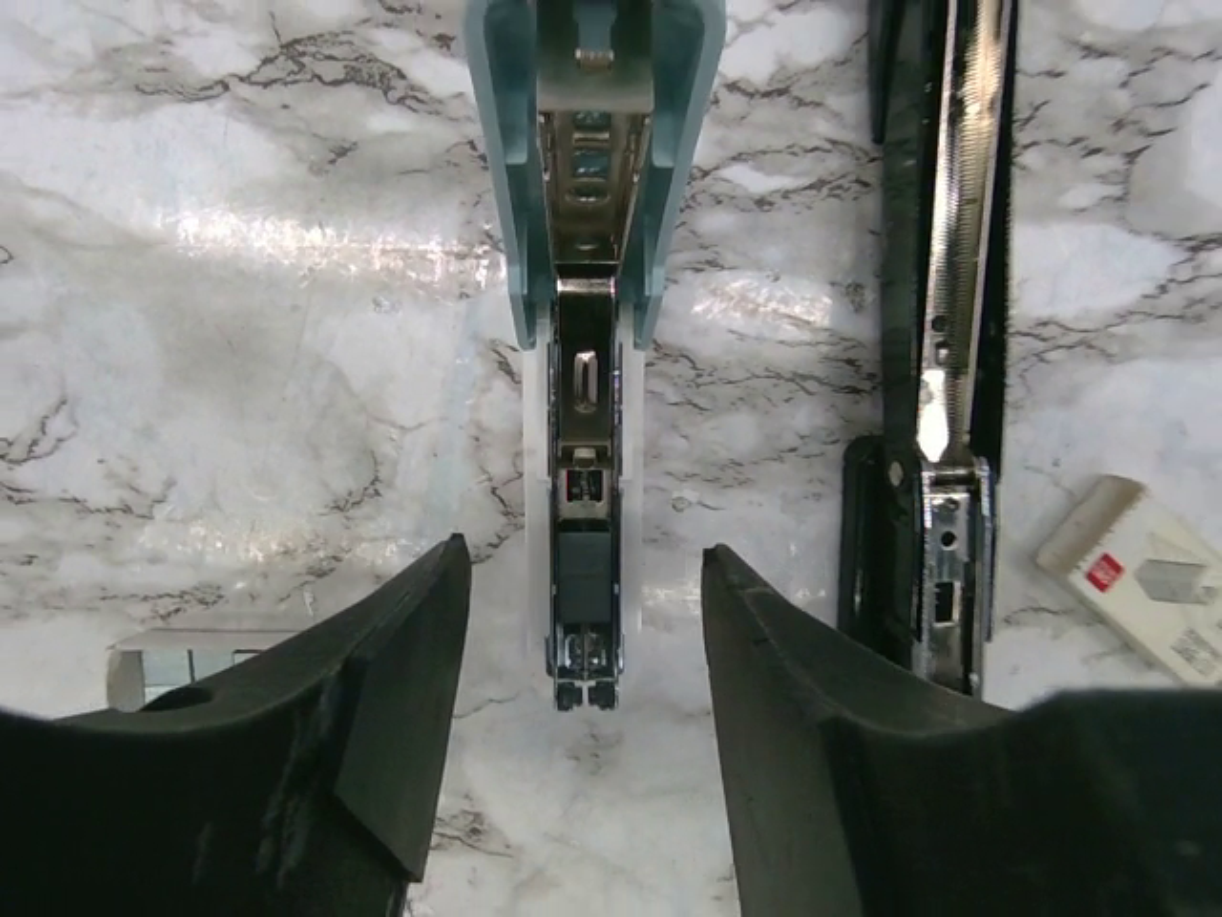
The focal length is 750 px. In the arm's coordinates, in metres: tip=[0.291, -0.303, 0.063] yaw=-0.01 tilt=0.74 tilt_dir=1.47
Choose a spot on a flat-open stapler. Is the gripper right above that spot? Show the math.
Flat-open stapler: pixel (946, 383)
Spot straight below the gripper: (580, 538)
Error right in the image ≈ 0.085 m
Error up in the image ≈ 0.034 m
Image right, in the arm's axes = (cos(yaw), sin(yaw)) = (cos(-0.01), sin(-0.01)) = (1.000, -0.010)
Image up, in the arm's axes = (-sin(yaw), cos(yaw)) = (0.010, 1.000)
Move = error right × image right + error up × image up = 0.085 × (1.000, -0.010) + 0.034 × (0.010, 1.000) = (0.085, 0.033) m
Goal = tip + move = (0.291, -0.303) + (0.085, 0.033) = (0.376, -0.270) m
Distance to move = √(0.085² + 0.033²) = 0.091 m
Lined up (within 0.02 m)? 0.091 ≥ 0.02, so no
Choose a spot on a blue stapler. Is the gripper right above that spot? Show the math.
Blue stapler: pixel (594, 191)
Spot straight below the gripper: (580, 538)
Error right in the image ≈ 0.001 m
Error up in the image ≈ 0.063 m
Image right, in the arm's axes = (cos(yaw), sin(yaw)) = (cos(-0.01), sin(-0.01)) = (1.000, -0.010)
Image up, in the arm's axes = (-sin(yaw), cos(yaw)) = (0.010, 1.000)
Move = error right × image right + error up × image up = 0.001 × (1.000, -0.010) + 0.063 × (0.010, 1.000) = (0.002, 0.063) m
Goal = tip + move = (0.291, -0.303) + (0.002, 0.063) = (0.293, -0.240) m
Distance to move = √(0.002² + 0.063²) = 0.063 m
Lined up (within 0.02 m)? 0.063 ≥ 0.02, so no
